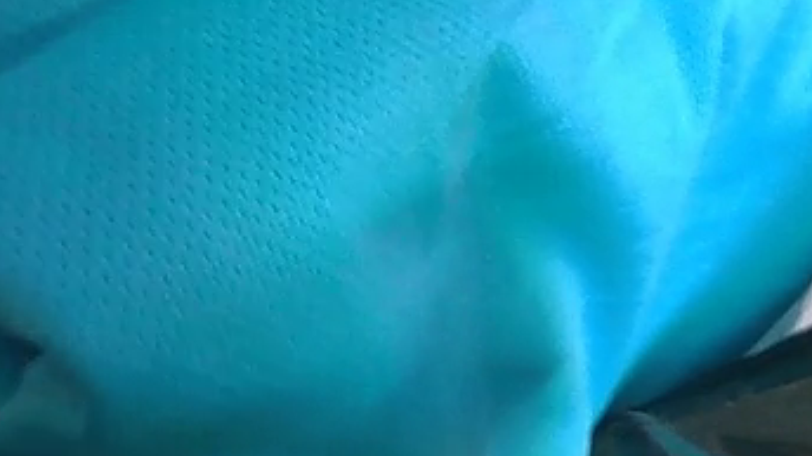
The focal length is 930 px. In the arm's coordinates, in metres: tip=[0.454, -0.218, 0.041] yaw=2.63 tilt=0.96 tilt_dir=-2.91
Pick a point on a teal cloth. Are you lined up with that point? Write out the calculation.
Teal cloth: at (322, 183)
Spot straight below the gripper: (398, 427)
Offset right in the picture ≈ -0.024 m
Offset up in the picture ≈ 0.044 m
Picture right, in the arm's axes = (cos(yaw), sin(yaw)) = (cos(2.63), sin(2.63)) = (-0.872, 0.490)
Picture up, in the arm's axes = (-sin(yaw), cos(yaw)) = (-0.490, -0.872)
Move = offset right · picture right + offset up · picture up = -0.024 · (-0.872, 0.490) + 0.044 · (-0.490, -0.872) = (-0.001, -0.050) m
New position = tip + move = (0.454, -0.218) + (-0.001, -0.050) = (0.453, -0.268) m
Length of the move = √((-0.001)² + (-0.050)²) = 0.050 m
Lined up (within 0.02 m)? 0.050 ≥ 0.02, so no
